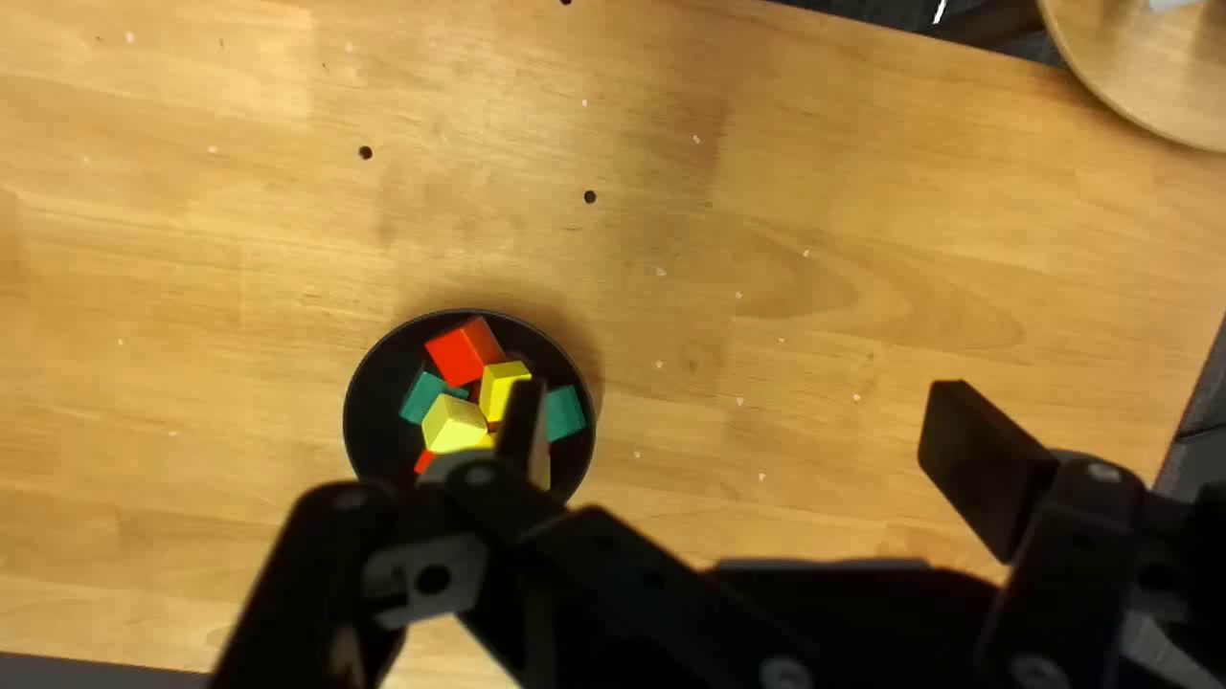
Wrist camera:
Check whether the width of the red block at (465, 350) is under 20 millimeters. True or false?
false

Please give distance of the yellow block at (491, 384) from the bowl at (385, 441). Roughly is fine.
~115 millimeters

Tell me how far into the scene the green block at (563, 410) sits, measured from the camera. Roughly is fine.
~505 millimeters

